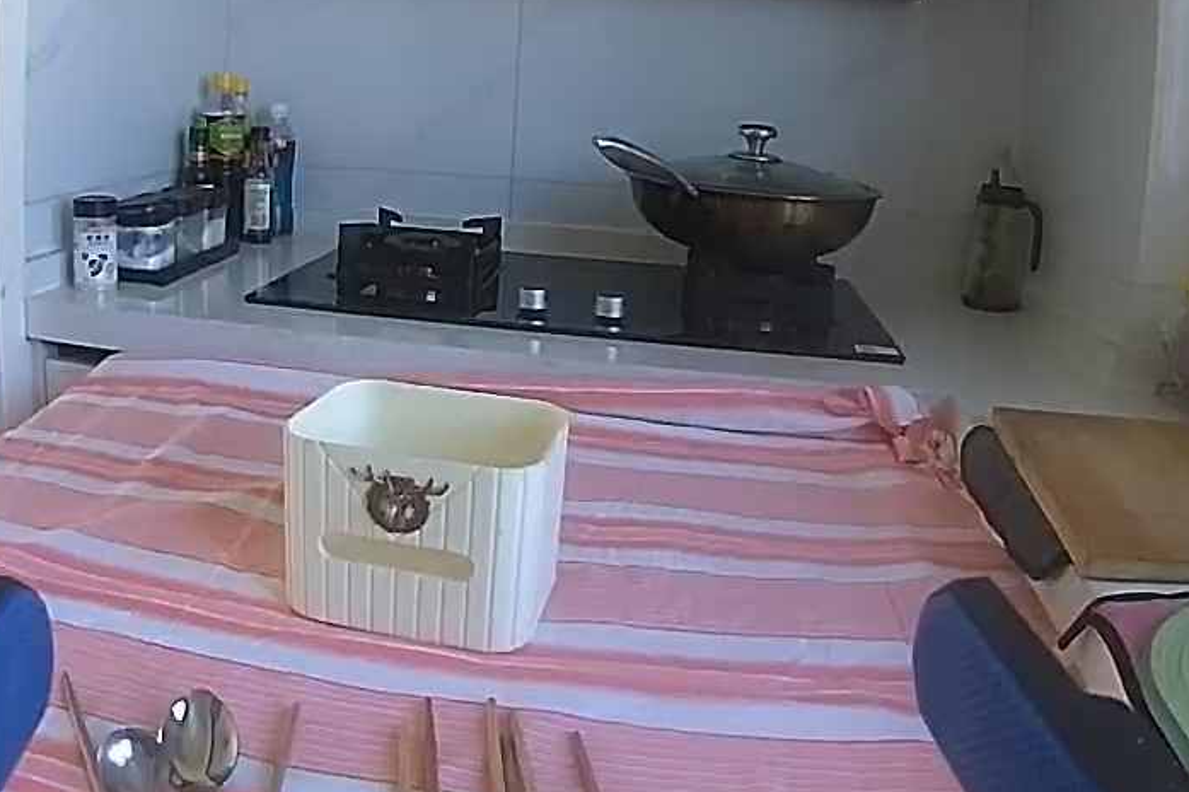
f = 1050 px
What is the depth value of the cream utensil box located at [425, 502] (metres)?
0.593 metres
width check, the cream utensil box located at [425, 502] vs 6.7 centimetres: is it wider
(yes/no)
yes
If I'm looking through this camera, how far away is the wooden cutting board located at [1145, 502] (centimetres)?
63.6 centimetres
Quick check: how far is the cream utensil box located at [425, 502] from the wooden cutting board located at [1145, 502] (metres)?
0.516 metres
